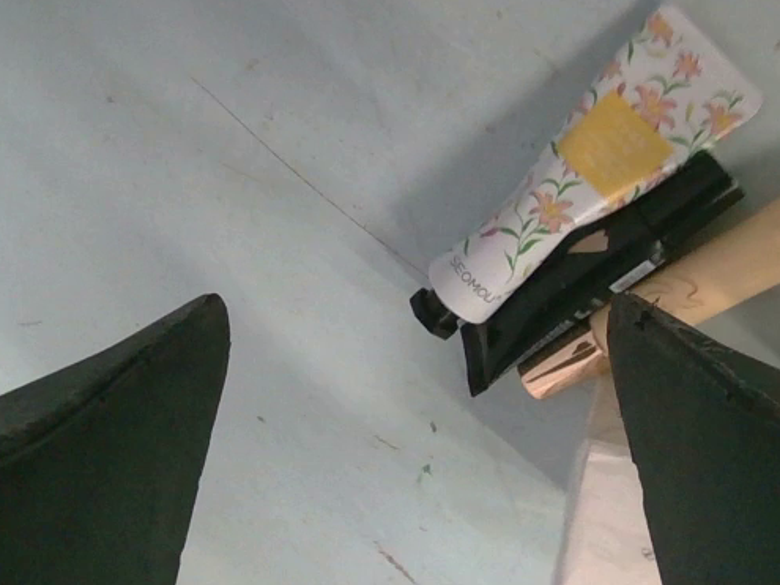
In a sideways sweep starting at the far left edge of the camera view, does the gripper line up with the floral tube at pixel (586, 185) before or after its current spot? -> after
Would shoving the floral tube at pixel (586, 185) rightward bring it closer to the middle of the picture? -> no
